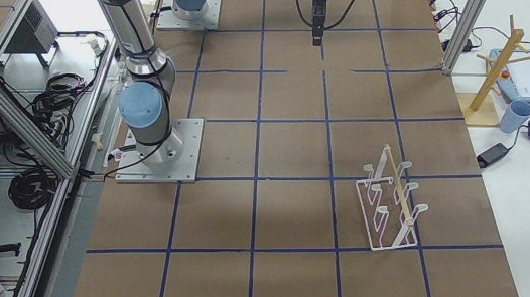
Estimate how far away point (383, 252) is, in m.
1.06
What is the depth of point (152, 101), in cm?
102.7
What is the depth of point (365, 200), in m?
1.14
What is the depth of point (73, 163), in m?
2.02
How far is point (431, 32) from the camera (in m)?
1.53
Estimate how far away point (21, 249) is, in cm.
177.2
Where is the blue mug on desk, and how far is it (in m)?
(517, 113), 1.295 m
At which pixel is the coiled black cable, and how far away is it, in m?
(28, 190), 1.919 m
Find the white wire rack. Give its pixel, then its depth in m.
(390, 213), 1.118 m
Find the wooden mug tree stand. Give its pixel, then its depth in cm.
(476, 109), 139.7 cm
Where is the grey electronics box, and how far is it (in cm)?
(37, 33), 219.7 cm
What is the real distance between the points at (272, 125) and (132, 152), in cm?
47.0
